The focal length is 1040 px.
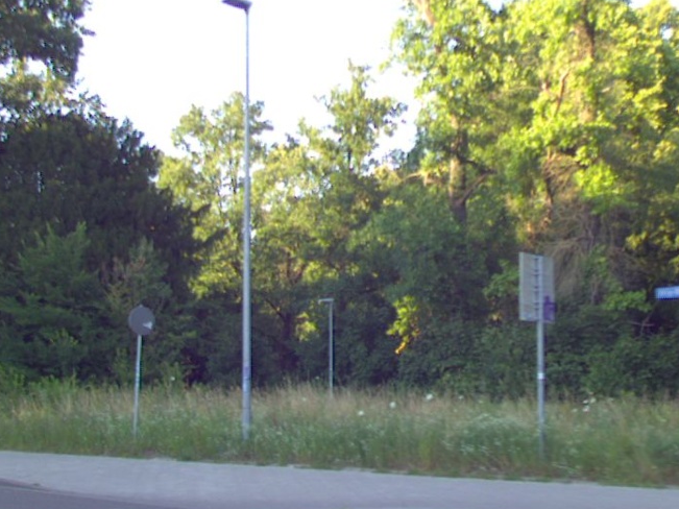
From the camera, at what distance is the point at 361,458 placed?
17.5 m

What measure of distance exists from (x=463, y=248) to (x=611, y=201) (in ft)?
33.4

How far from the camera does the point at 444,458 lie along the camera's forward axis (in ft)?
54.4

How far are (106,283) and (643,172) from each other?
71.6ft

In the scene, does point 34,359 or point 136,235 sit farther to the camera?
point 136,235

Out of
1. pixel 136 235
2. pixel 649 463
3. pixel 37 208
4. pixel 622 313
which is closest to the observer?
pixel 649 463

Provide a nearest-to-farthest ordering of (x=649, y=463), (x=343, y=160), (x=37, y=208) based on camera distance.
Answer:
(x=649, y=463), (x=37, y=208), (x=343, y=160)

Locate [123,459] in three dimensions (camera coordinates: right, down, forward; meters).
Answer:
(-4.37, 4.01, 20.58)

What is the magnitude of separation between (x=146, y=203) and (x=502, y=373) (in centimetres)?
1460

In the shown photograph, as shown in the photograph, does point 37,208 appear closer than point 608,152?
No

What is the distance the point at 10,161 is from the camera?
124 ft

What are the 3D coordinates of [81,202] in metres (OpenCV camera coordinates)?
(-9.30, -1.80, 37.48)

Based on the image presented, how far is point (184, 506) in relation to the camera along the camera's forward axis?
14002mm

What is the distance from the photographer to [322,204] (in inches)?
2349

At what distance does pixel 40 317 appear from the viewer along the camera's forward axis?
1323 inches

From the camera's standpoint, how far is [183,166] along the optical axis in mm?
74052

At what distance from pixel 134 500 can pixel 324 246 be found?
4761cm

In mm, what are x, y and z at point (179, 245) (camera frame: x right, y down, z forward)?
(-6120, -318, 39610)

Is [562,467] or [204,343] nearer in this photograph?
[562,467]

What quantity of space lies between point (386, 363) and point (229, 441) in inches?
1004

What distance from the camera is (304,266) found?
196 feet

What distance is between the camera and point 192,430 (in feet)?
67.6

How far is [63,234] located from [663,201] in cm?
2430
